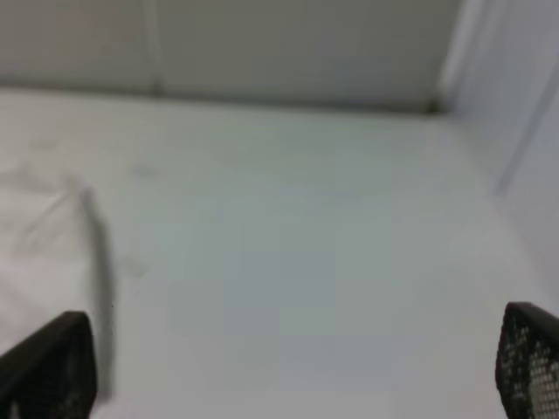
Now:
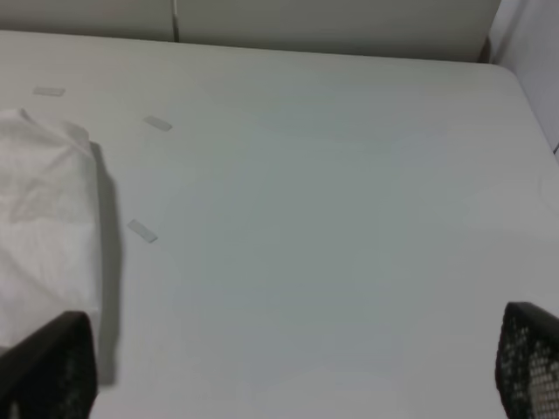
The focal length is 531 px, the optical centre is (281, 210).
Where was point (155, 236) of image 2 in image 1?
[142, 271]
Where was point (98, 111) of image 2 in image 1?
[88, 161]
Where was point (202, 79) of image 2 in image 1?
[181, 132]
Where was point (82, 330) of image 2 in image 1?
on the gripper
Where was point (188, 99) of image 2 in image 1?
[169, 149]
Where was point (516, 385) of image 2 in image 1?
on the gripper
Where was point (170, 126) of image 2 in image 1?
[153, 173]
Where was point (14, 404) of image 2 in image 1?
on the gripper
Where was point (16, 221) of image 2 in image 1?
[18, 260]
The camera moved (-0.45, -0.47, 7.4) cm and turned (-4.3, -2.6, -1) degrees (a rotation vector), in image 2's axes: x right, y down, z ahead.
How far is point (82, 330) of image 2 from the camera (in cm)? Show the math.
In image 1: it moves with the camera, so can't triangulate
Estimated depth ≈ 12.4 cm
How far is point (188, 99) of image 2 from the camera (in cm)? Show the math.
In image 1: (169, 149)
Lens distortion: small
Without the rotation = (169, 149) rotated by (4.3, 2.6, 1) degrees = (194, 107)
Shift in y = 107 − 99 = 8 px, too small to triangulate
Estimated depth ≈ 60.5 cm
